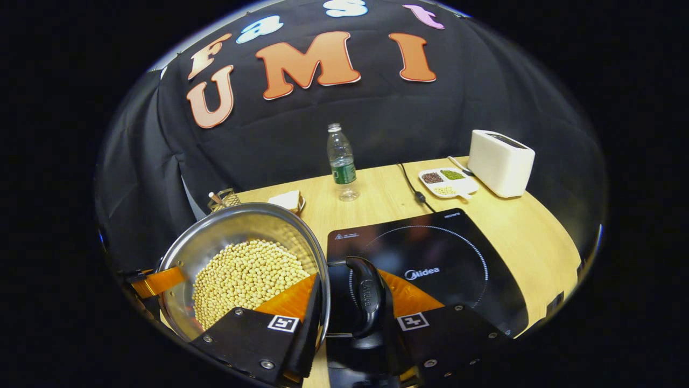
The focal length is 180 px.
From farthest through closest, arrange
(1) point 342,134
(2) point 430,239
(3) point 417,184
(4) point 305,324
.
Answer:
(3) point 417,184, (1) point 342,134, (2) point 430,239, (4) point 305,324

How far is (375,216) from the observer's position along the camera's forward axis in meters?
0.407

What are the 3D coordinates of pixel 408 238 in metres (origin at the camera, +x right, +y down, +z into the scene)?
(0.102, 0.075, 0.258)

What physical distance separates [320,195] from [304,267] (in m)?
0.374

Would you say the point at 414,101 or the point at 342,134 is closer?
the point at 342,134

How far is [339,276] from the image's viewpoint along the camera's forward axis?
221 millimetres

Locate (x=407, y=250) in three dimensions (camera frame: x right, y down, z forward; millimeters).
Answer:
(94, 90, 237)

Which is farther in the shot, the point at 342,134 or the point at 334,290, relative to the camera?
the point at 342,134

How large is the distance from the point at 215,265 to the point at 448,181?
0.594m

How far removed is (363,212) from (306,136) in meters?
0.403

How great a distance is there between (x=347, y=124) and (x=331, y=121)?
0.205 ft

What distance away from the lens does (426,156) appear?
0.678 metres

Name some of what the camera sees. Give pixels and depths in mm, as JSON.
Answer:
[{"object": "bean-filled pot", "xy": [242, 253], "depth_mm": 226}]

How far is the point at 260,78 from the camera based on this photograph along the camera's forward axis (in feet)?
1.423

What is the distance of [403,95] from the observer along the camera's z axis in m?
0.511

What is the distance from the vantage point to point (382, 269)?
8.68 inches

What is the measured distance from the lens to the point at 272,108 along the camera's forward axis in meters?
0.522

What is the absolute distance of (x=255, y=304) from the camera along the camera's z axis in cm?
15.5
